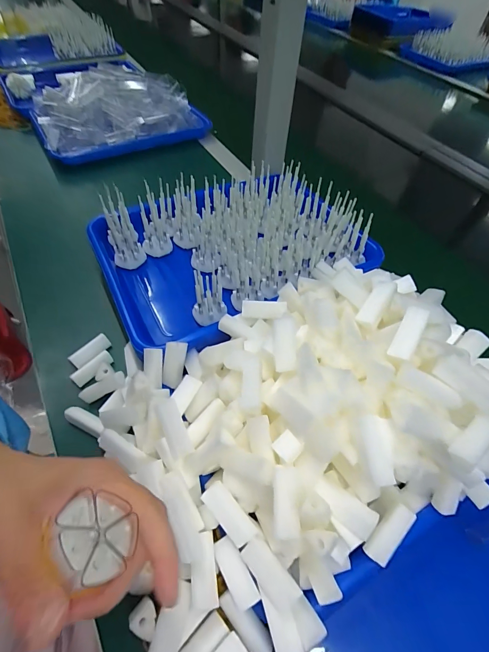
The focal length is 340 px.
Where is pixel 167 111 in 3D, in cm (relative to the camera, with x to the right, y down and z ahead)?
(-16.7, -46.1, 72.2)

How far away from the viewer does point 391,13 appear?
1.690 m

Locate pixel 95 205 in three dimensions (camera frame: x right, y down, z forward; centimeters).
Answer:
(-28.2, -22.9, 63.6)

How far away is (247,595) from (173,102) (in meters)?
0.863

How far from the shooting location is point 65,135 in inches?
25.99

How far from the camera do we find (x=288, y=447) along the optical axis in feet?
0.793

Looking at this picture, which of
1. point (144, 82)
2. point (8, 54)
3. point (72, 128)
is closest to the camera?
point (72, 128)

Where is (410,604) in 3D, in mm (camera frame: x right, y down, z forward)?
(131, 221, 265)

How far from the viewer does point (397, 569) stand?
10.83 inches

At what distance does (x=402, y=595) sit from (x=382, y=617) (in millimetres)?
23

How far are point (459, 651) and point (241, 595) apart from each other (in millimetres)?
173

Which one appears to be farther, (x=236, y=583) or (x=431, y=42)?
(x=431, y=42)

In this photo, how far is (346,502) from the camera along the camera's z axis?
0.241m

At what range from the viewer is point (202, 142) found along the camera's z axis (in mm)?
734

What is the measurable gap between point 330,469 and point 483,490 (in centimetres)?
12.5

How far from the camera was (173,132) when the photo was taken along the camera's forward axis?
0.714 metres

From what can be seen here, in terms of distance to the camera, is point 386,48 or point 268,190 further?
point 386,48

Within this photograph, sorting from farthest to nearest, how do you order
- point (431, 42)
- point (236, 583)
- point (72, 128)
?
point (431, 42) → point (72, 128) → point (236, 583)

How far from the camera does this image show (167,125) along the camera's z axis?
710 millimetres

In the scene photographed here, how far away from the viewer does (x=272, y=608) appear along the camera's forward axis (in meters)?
0.226

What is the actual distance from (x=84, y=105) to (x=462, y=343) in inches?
30.90

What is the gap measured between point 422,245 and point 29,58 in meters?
1.836

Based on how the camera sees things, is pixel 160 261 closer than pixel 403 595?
No
